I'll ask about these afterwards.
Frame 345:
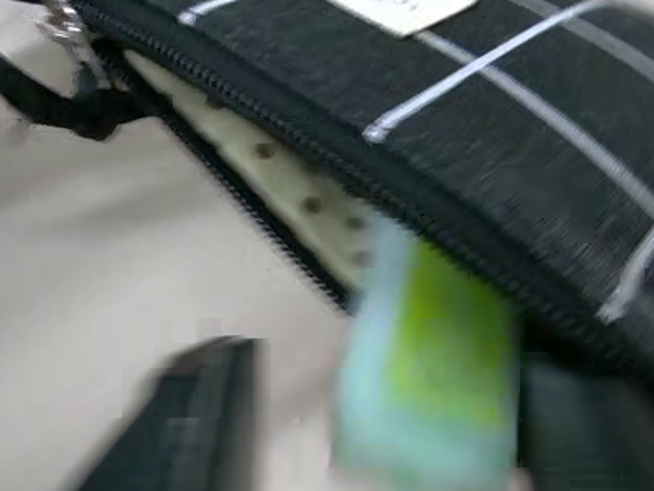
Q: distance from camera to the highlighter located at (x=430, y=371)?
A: Somewhere near 8.3 cm.
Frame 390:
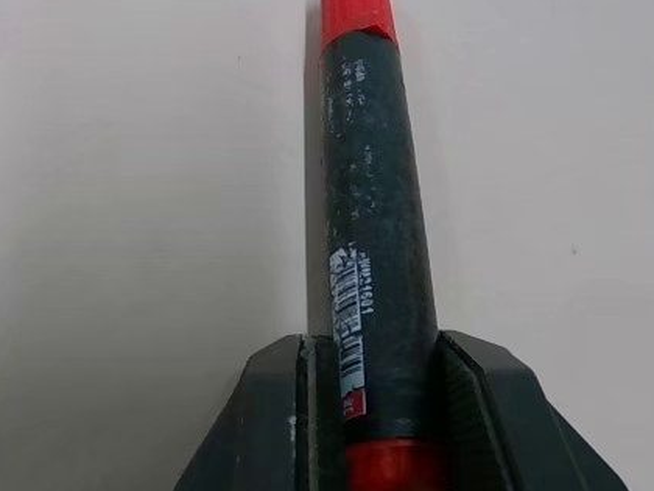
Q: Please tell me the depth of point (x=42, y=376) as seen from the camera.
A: Looks like 9.3 cm.
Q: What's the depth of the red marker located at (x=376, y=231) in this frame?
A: Somewhere near 9.7 cm.
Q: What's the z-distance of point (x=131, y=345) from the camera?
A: It's roughly 9.8 cm from the lens.
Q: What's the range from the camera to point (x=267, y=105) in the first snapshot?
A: Close to 9.8 cm.
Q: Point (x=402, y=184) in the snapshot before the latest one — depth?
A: Estimated at 8.6 cm.
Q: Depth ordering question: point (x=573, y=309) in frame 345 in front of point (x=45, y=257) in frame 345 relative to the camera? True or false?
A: true
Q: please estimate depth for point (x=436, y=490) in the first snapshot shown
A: Estimated at 7.9 cm.
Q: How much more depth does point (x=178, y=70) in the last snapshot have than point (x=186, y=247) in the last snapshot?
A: That's about 2.5 cm.
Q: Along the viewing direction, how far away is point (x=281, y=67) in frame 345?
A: Estimated at 10.0 cm.
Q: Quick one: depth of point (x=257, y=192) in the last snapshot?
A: 11.9 cm from the camera.
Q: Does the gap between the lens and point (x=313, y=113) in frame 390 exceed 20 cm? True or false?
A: false
